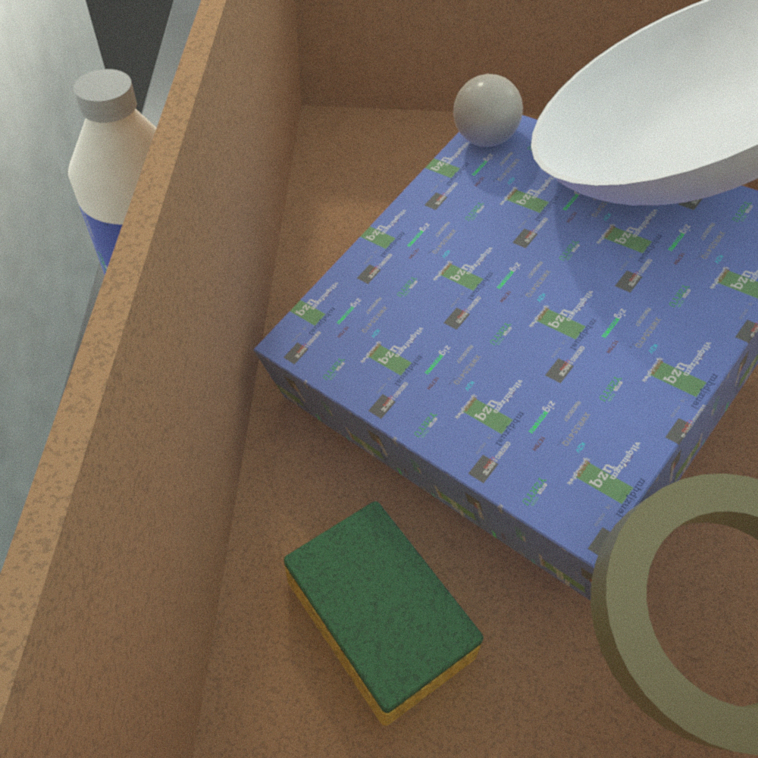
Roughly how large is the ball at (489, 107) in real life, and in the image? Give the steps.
Real size ~ 4.2 cm
Edge pixels: (462, 135), (513, 84)
Size in pixels = sqrt((513 - 462)**2 + (135 - 84)**2) = 72 px
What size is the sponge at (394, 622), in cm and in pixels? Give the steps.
Real size ~ 9.4 cm
Edge pixels: (331, 528), (437, 687)
Size in pixels = sqrt((437 - 331)**2 + (687 - 528)**2) = 191 px
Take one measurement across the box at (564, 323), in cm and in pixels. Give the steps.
Real size ~ 23.0 cm
Edge pixels: (389, 206), (716, 424)
Size in pixels = sqrt((716 - 389)**2 + (424 - 206)**2) = 393 px
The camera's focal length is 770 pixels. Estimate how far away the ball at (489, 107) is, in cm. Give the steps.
Depth = focal length * real size / size in pixels = 770 * 4.2 / 72 = 44.9 cm
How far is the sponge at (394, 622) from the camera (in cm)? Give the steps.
Depth = focal length * real size / size in pixels = 770 * 9.4 / 191 = 37.9 cm
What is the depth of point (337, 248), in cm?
58.0
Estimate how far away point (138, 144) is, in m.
0.427
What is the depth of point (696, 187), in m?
0.360
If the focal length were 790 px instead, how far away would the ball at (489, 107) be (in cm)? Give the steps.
Depth = focal length * real size / size in pixels = 790 * 4.2 / 72 = 46.1 cm
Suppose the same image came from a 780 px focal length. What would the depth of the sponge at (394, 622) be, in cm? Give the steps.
Depth = focal length * real size / size in pixels = 780 * 9.4 / 191 = 38.4 cm
